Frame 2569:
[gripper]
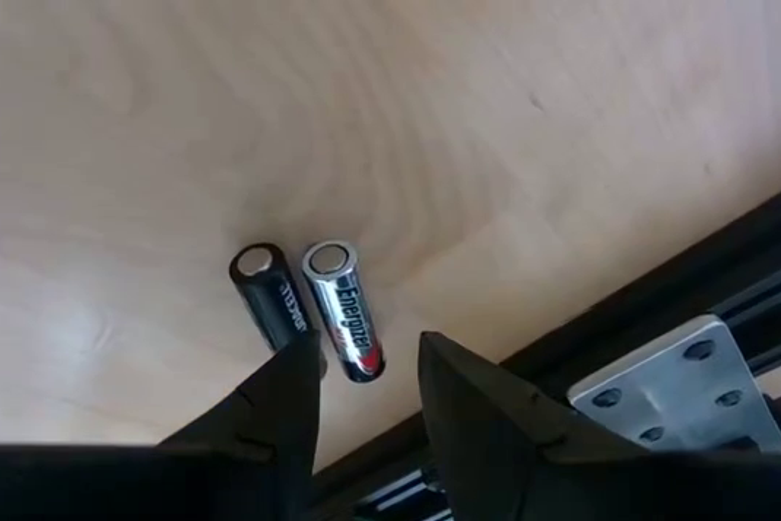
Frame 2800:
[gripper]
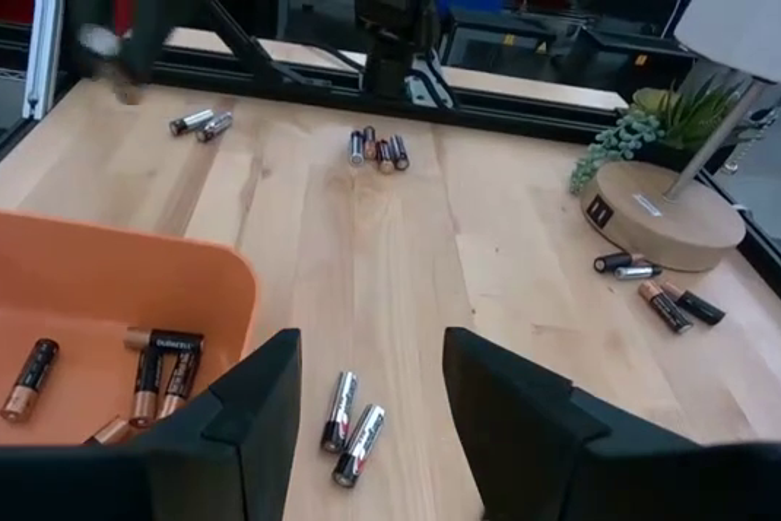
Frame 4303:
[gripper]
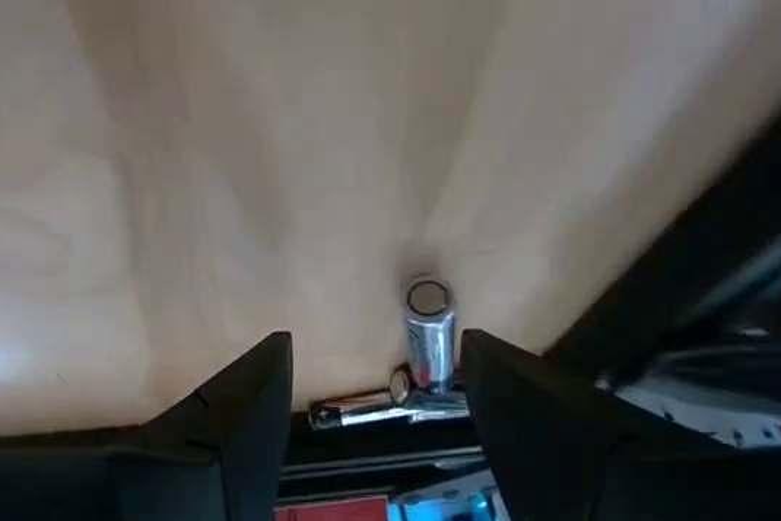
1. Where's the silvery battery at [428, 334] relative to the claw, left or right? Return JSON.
{"answer": "right"}
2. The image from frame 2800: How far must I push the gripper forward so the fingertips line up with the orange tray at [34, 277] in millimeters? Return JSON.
{"answer_mm": 184}
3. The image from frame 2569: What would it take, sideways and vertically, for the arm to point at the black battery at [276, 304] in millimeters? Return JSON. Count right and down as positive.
{"right_mm": -23, "down_mm": -7}
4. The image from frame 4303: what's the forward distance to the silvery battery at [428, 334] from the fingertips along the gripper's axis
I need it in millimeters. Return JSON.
{"answer_mm": 11}
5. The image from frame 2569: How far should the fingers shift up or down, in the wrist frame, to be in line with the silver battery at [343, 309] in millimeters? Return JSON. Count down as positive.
{"down_mm": -4}
